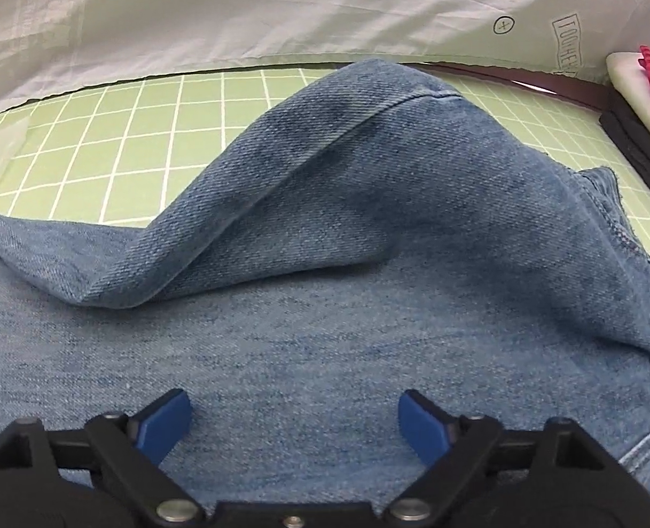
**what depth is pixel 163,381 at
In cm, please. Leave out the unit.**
14.5

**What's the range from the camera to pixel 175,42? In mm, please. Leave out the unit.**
323

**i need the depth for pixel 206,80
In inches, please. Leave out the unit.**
12.9

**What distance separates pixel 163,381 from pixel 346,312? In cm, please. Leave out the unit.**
8.4

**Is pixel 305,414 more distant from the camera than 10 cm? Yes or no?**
yes

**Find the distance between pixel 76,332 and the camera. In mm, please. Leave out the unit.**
153

